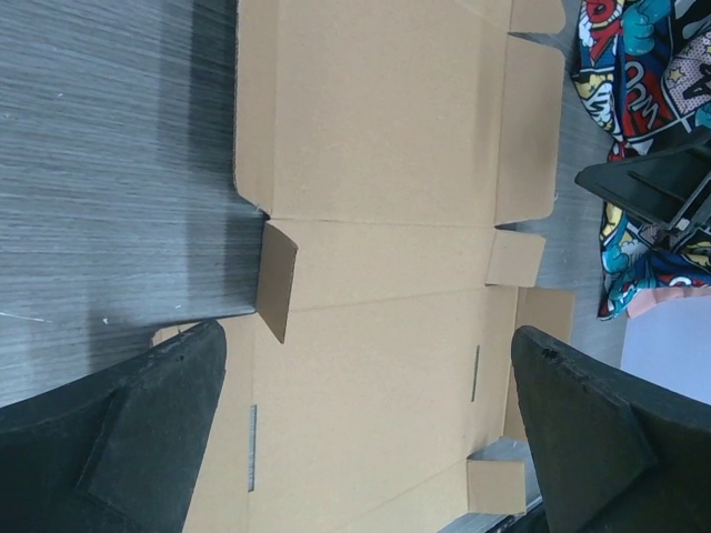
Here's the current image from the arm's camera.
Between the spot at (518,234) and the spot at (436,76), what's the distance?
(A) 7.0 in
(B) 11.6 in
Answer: (A)
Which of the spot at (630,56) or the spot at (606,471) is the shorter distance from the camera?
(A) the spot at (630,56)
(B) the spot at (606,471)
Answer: (B)
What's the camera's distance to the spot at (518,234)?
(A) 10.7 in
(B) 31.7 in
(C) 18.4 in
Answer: (C)
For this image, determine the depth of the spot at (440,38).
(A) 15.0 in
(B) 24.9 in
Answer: (A)
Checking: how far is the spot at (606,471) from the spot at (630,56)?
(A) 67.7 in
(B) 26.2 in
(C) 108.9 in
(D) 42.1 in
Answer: (B)
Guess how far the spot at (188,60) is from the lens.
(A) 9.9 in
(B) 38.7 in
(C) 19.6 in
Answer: (A)
